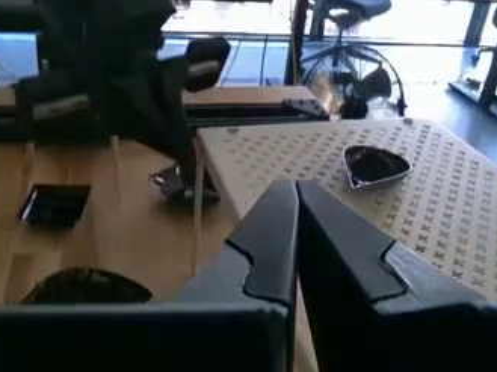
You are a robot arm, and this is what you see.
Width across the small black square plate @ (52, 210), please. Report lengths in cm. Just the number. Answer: 6.3
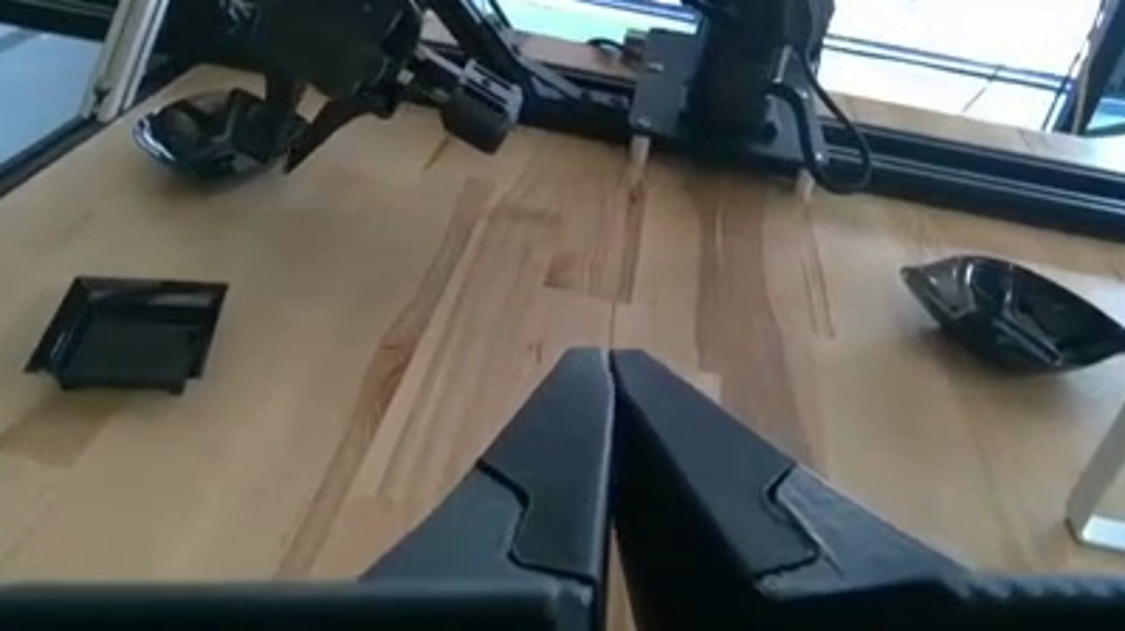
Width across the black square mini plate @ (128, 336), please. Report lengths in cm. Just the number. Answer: 6.2
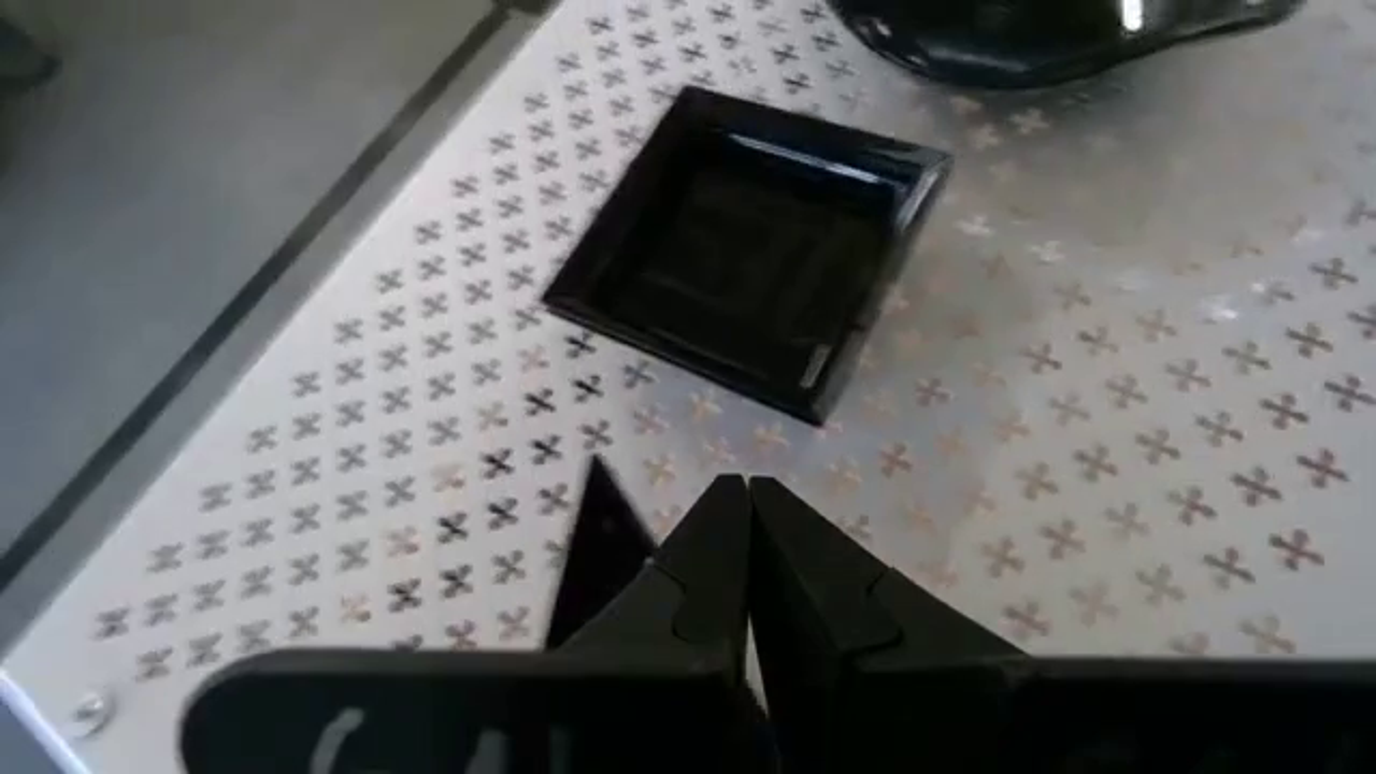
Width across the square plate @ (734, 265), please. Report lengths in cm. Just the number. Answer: 5.4
